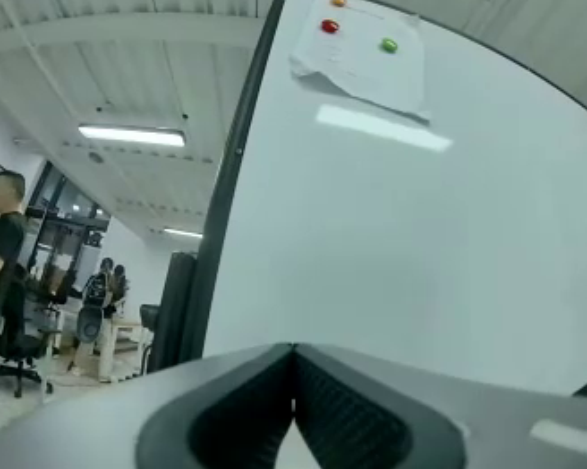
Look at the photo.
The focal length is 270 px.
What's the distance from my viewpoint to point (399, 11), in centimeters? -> 40.7cm
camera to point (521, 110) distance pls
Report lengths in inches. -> 14.7in
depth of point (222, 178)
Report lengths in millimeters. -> 240mm
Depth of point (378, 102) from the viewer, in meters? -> 0.303m
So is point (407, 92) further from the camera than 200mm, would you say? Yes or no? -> yes
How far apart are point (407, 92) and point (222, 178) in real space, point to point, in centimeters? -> 27.4cm
